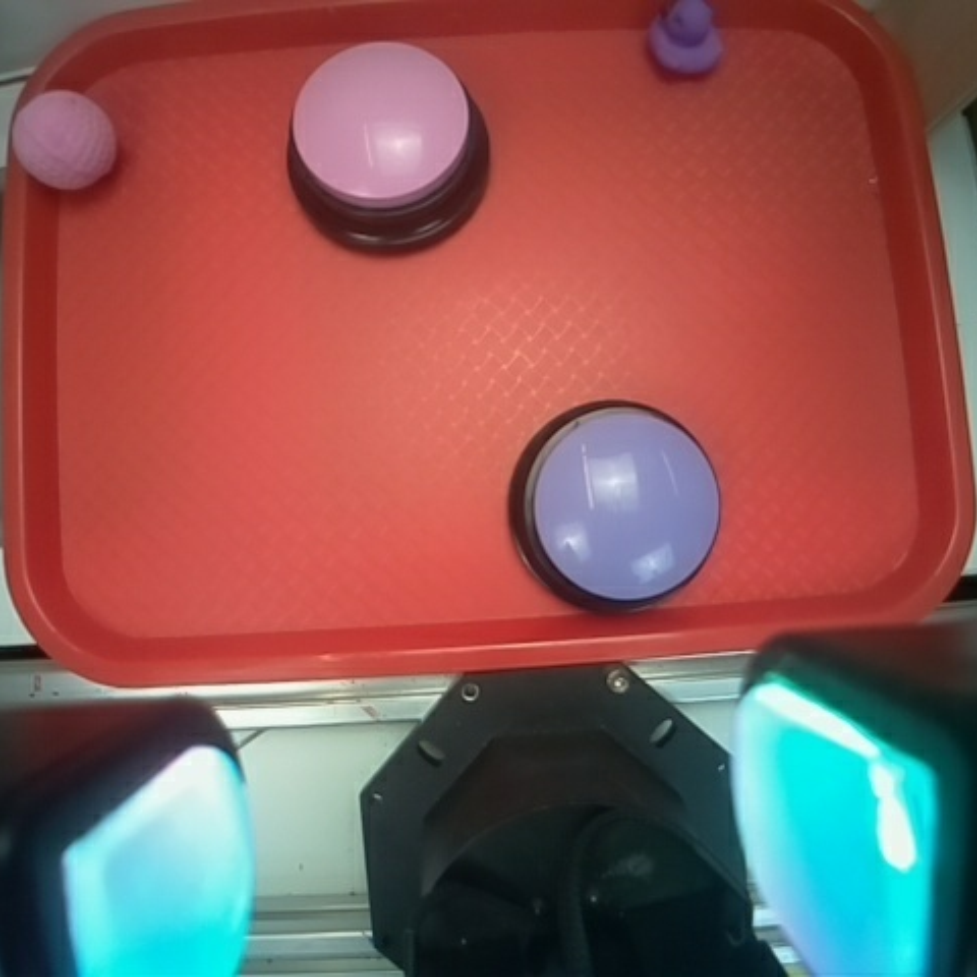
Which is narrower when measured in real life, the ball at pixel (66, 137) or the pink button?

ball

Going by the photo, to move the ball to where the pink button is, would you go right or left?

right

